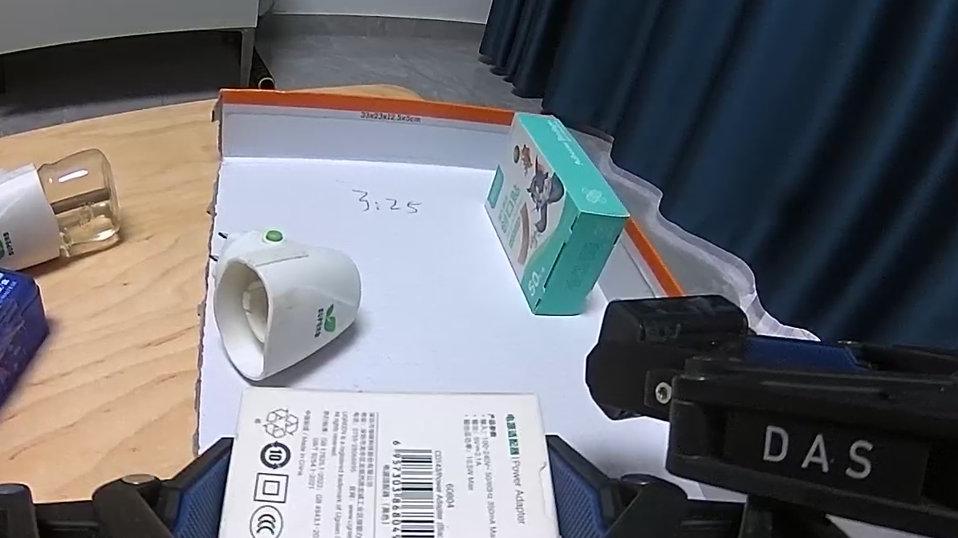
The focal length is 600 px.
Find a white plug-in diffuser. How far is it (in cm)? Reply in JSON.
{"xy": [284, 310], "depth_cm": 21.8}
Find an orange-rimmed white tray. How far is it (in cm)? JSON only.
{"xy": [434, 115], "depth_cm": 36.8}
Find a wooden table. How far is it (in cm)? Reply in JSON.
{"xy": [121, 325], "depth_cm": 25.6}
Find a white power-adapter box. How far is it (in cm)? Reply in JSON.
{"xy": [384, 510], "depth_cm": 12.1}
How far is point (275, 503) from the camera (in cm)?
12.1
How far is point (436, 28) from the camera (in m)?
1.64
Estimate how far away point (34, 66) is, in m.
1.19
